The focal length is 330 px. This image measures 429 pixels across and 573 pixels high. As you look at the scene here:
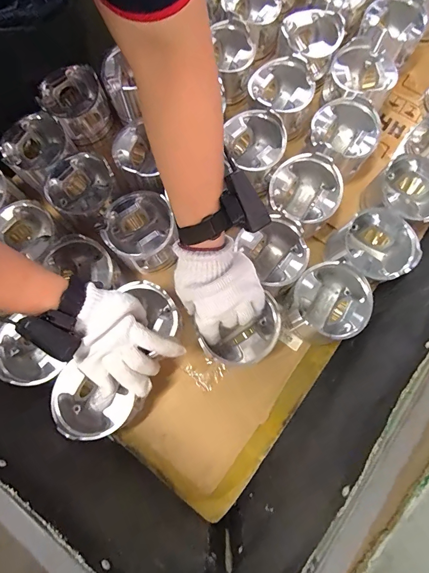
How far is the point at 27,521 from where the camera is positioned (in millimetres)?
272

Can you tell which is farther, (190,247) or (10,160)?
(10,160)

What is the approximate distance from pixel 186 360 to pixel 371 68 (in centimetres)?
60.6

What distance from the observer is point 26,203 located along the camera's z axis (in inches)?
19.89

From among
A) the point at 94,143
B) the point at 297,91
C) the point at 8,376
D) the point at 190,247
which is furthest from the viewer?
the point at 94,143

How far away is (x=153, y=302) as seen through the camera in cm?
53.3

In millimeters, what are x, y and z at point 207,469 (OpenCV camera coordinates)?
(-10, 270, 484)

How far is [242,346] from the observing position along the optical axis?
44.4 centimetres

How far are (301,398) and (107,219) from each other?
420 millimetres

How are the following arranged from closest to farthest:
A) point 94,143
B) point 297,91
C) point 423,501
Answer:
point 297,91 < point 94,143 < point 423,501

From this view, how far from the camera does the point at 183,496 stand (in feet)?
1.58

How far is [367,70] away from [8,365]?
0.77 m

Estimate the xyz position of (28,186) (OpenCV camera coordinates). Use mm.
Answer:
(-337, -181, 594)

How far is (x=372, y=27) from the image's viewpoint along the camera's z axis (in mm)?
589

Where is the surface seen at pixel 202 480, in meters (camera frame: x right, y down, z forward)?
(-0.017, 0.287, 0.485)

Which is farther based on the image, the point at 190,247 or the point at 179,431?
the point at 179,431

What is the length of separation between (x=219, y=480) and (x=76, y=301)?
0.33 meters

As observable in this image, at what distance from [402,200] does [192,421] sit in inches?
18.73

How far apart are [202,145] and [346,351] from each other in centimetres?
42.7

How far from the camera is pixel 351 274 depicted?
48.6 centimetres

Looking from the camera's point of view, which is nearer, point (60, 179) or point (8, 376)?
point (8, 376)

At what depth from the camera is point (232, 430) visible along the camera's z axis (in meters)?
0.50

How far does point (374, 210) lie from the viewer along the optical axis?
20.44 inches
